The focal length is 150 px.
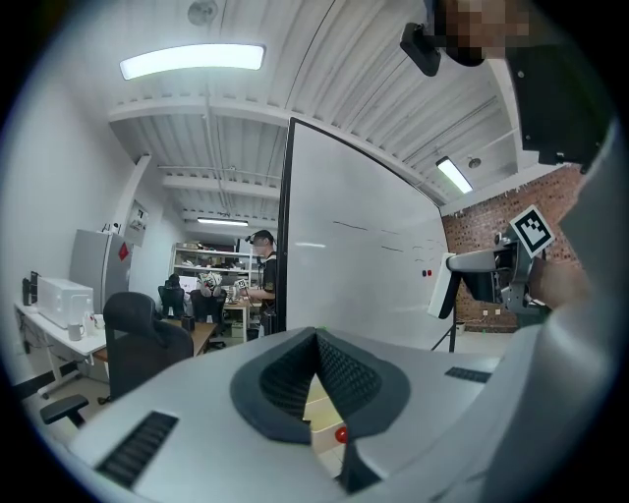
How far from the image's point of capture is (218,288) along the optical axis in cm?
192.7

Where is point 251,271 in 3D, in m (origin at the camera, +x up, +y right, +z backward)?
(-0.573, -1.792, -3.909)

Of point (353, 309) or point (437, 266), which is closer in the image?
point (353, 309)

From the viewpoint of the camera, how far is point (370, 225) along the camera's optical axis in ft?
1.516

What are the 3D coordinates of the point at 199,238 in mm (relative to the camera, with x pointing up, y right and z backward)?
(396, -3571, -3853)

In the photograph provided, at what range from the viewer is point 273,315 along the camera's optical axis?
0.261 meters

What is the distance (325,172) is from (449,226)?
4053 mm

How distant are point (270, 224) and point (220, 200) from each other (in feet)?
5.296

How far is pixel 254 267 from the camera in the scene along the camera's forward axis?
160.94 inches

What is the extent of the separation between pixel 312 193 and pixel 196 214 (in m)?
4.732

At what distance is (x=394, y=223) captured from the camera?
544 millimetres

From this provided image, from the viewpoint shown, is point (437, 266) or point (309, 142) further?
point (437, 266)

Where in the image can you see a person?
(268, 275)

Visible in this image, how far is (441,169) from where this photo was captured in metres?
1.561

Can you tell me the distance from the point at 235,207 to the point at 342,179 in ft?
12.985

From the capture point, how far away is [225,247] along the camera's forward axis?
13.848 feet

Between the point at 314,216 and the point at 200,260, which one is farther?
the point at 200,260

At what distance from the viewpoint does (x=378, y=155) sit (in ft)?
6.027
